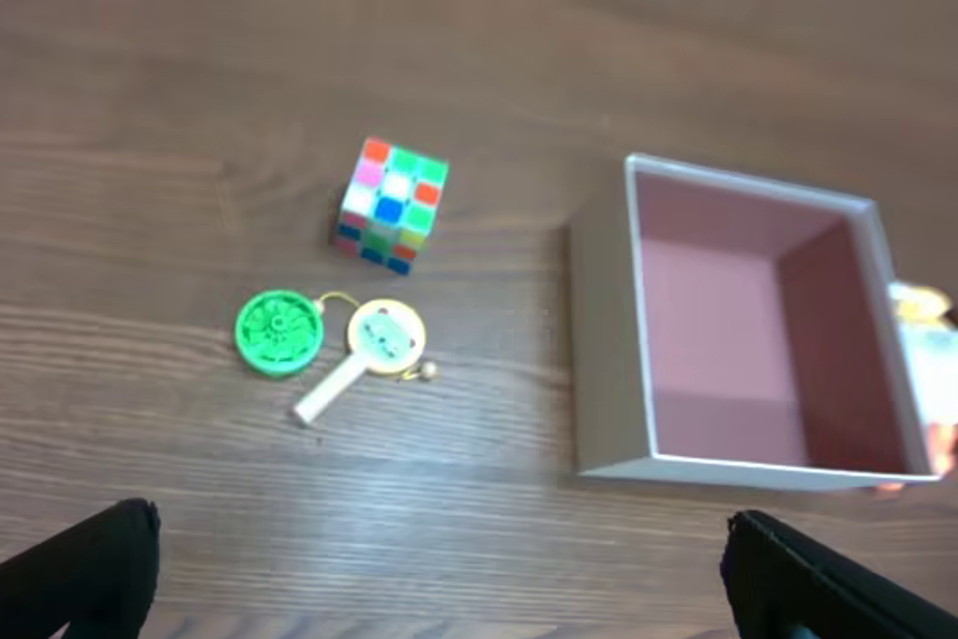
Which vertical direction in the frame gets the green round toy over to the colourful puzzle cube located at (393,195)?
up
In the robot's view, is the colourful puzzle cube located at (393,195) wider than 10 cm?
no
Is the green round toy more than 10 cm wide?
no
